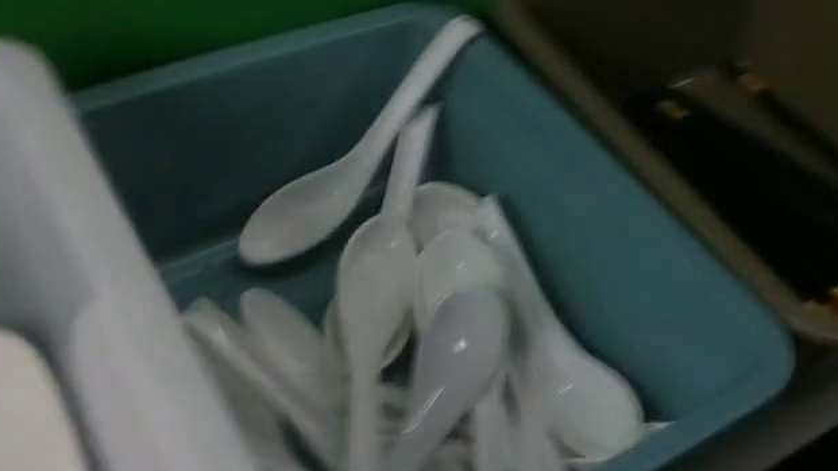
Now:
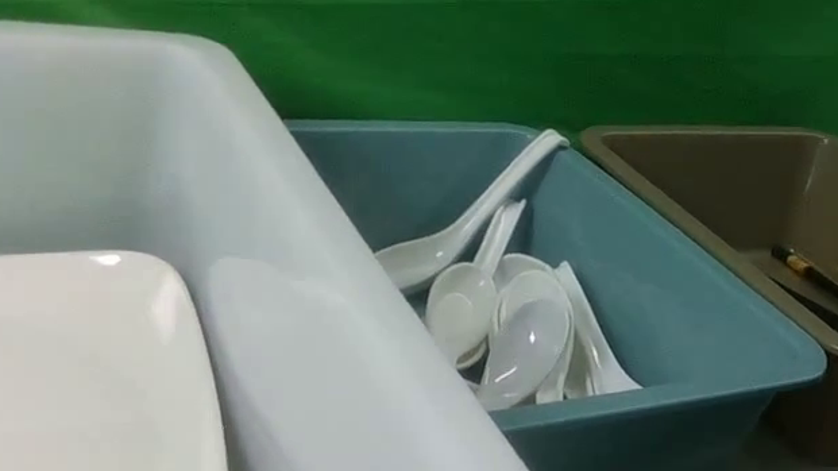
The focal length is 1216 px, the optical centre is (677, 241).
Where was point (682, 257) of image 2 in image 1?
[624, 202]
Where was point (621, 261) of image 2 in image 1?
[556, 186]
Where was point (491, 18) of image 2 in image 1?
out of view
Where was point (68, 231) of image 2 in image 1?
out of view
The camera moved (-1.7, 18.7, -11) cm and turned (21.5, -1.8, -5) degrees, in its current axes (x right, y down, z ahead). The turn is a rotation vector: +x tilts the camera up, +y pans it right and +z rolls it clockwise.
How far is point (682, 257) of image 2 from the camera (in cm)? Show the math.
Match in image 1: (624, 202)
Lens distortion: small
Corrected for the turn = (624, 202) rotated by (-21.5, 1.8, 5) degrees = (643, 672)
Parallax in y = 672 - 257 = 415 px
Pixels from centre = 672 - 241 = 431 px
Depth = (focal length × move down - pixels from centre × move ahead) / parallax = (1216 × 18.7 - 431 × (-11)) / 415 = (22739.2 - (-4741)) / 415 = 27480.2 / 415 = 66.2 cm
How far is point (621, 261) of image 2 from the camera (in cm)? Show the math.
Match in image 1: (556, 186)
Lens distortion: small
Corrected for the turn = (556, 186) rotated by (-21.5, 1.8, 5) degrees = (574, 647)
Parallax in y = 647 - 261 = 386 px
Pixels from centre = 647 - 241 = 406 px
Depth = (focal length × move down - pixels from centre × move ahead) / parallax = (1216 × 18.7 - 406 × (-11)) / 386 = (22739.2 - (-4466)) / 386 = 27205.2 / 386 = 70.5 cm
